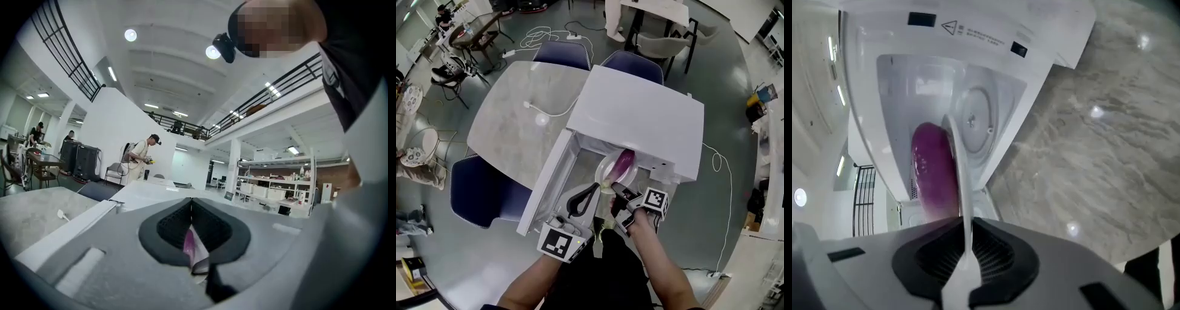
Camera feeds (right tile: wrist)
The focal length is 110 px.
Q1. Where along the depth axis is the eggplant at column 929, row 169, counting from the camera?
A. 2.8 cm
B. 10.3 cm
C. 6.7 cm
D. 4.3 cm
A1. B

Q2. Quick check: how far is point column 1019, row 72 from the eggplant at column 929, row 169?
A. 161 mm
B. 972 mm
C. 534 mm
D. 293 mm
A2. A

